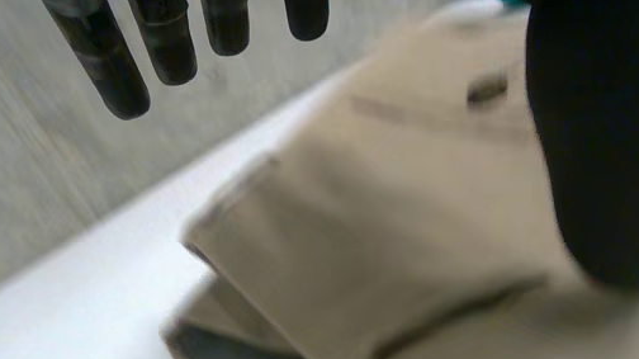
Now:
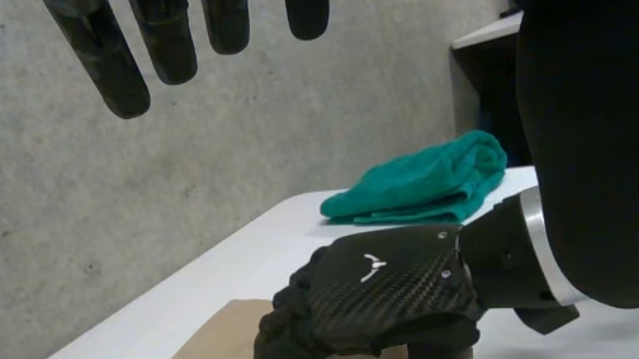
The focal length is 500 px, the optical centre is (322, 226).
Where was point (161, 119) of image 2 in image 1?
out of view
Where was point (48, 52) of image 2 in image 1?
out of view
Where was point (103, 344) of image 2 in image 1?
[234, 153]
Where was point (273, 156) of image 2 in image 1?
out of view
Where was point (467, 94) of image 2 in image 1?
out of view
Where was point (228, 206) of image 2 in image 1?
[367, 14]
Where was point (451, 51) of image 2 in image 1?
out of view
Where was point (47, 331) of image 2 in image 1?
[174, 144]
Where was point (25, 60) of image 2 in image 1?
out of view
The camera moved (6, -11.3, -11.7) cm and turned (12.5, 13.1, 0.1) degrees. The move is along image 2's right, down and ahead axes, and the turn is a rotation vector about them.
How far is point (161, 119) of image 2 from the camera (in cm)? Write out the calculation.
In image 1: out of view, so can't triangulate
Depth ≈ 80.1 cm
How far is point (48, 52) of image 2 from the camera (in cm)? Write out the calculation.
In image 1: out of view, so can't triangulate
Depth ≈ 66.5 cm
